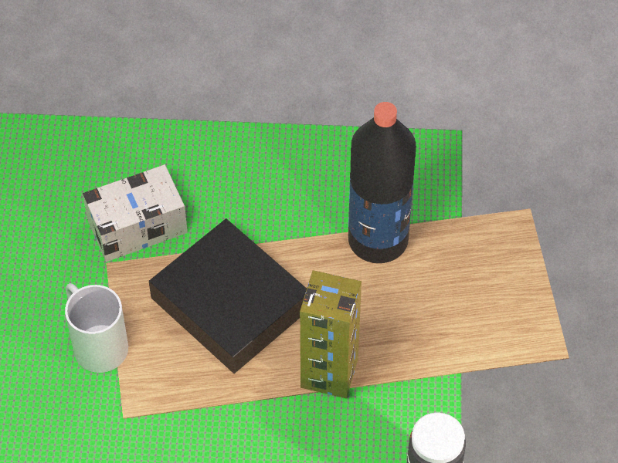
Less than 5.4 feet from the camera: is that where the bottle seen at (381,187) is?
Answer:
No
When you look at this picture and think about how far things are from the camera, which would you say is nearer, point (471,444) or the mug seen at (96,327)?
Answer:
The mug seen at (96,327)
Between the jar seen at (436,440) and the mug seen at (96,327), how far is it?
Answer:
1.8 feet
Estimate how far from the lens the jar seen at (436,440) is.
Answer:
7.8 feet
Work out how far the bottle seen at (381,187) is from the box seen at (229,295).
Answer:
0.9 feet
